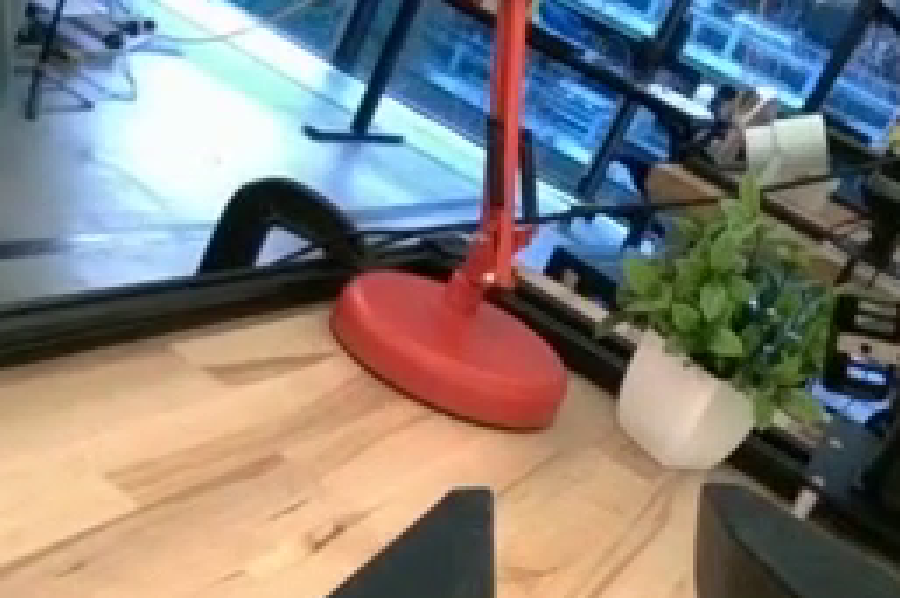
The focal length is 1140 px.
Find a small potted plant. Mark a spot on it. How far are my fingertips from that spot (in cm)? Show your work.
Where the fingertips would meet: pixel (609, 538), depth ~ 11.0 cm
Small potted plant: pixel (726, 305), depth ~ 64.7 cm
Forward = object depth - fingertip depth = 64.7 - 11.0 = 53.7 cm
Right of the fingertips ~ 11.6 cm
Down from the fingertips ~ -3.9 cm
Total distance = sqrt(forward**2 + right**2 + down**2) = sqrt(53.7**2 + 11.6**2 + (-3.9)**2) = 55.1 cm
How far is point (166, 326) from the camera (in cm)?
56.7
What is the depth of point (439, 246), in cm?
82.9
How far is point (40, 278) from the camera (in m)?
2.577
